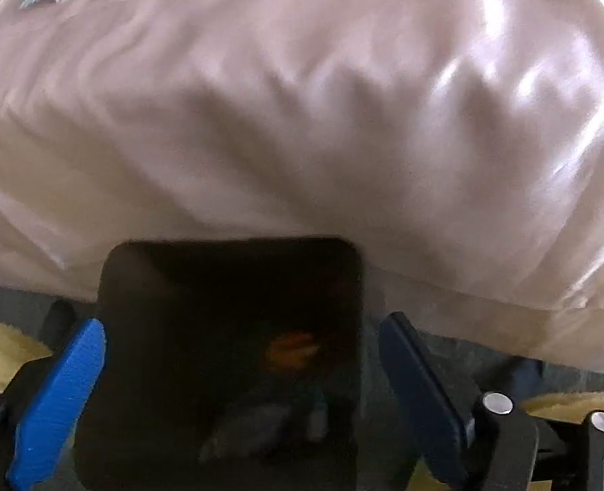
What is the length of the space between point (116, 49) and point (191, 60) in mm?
44

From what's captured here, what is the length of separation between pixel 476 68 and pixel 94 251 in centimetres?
29.6

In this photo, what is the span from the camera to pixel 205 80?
0.438 feet

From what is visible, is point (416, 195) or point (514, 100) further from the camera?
point (416, 195)

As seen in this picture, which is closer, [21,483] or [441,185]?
[21,483]

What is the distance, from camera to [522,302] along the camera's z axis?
0.24 m

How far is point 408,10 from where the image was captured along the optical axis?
0.421ft

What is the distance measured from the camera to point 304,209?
0.21 metres

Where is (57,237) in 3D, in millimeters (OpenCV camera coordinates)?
(-191, -4, 284)

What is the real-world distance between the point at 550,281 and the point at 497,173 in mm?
104

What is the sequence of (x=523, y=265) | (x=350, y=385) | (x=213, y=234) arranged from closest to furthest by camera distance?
(x=523, y=265)
(x=350, y=385)
(x=213, y=234)

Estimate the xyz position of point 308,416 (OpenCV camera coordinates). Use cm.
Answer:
(0.6, 10.1, 22.8)

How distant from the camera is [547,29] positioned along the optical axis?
0.378ft

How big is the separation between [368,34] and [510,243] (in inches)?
4.75

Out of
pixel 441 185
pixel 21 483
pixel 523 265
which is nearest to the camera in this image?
pixel 21 483

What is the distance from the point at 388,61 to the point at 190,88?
0.07 meters

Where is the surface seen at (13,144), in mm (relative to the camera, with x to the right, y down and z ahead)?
(-151, -52, 174)

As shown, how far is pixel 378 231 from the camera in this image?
0.21 metres

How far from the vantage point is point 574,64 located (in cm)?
10.9

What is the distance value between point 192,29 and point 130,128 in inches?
1.90

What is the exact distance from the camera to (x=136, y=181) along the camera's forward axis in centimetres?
19.5

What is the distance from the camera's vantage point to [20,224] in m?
0.27

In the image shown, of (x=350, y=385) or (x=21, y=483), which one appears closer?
(x=21, y=483)
